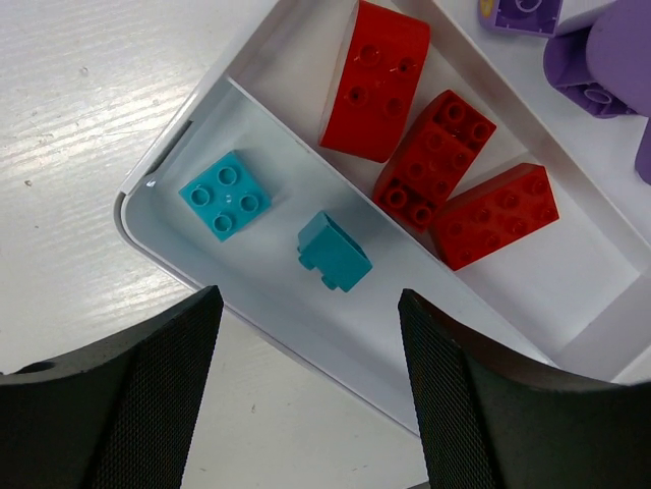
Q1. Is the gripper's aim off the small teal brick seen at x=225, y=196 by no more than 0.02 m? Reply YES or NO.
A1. NO.

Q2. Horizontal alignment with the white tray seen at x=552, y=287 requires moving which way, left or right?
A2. right

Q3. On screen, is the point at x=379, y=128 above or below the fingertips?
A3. Above.

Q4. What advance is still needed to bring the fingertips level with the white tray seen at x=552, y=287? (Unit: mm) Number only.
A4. 54

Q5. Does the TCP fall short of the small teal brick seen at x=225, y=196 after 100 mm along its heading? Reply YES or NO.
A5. NO.

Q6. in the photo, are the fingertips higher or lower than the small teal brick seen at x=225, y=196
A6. Lower.

